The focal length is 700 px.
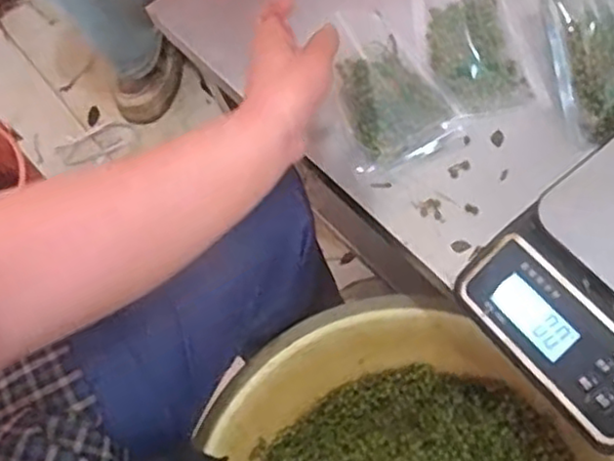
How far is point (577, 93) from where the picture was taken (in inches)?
21.10

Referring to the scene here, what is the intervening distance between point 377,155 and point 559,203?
0.15 m

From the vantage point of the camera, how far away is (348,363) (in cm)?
68.3

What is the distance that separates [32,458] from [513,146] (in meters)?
0.41

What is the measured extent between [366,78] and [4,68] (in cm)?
111.5

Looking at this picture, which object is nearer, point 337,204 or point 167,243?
point 167,243

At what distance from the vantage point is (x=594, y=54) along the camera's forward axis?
0.53 metres

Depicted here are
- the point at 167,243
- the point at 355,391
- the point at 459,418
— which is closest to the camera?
the point at 167,243

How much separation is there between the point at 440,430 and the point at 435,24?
360 millimetres

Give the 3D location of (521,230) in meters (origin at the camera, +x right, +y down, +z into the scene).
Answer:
(0.150, 0.000, 0.477)

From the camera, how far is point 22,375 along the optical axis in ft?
1.63

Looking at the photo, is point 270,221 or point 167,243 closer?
point 167,243

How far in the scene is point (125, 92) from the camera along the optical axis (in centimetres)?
120.2

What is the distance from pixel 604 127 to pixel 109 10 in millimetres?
762

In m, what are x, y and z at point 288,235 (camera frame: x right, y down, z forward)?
(-0.014, 0.004, 0.539)

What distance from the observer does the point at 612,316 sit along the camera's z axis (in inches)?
17.29

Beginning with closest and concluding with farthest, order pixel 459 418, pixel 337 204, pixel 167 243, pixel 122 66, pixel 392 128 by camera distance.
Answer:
pixel 167 243 < pixel 392 128 < pixel 459 418 < pixel 337 204 < pixel 122 66

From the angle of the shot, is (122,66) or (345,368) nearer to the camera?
(345,368)

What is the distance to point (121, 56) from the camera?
3.659ft

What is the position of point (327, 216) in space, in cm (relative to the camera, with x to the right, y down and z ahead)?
(2.5, -1.7, 83.3)

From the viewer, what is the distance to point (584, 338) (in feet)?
1.46

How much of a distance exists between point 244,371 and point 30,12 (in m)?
1.15

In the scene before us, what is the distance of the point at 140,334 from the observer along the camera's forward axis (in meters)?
0.50
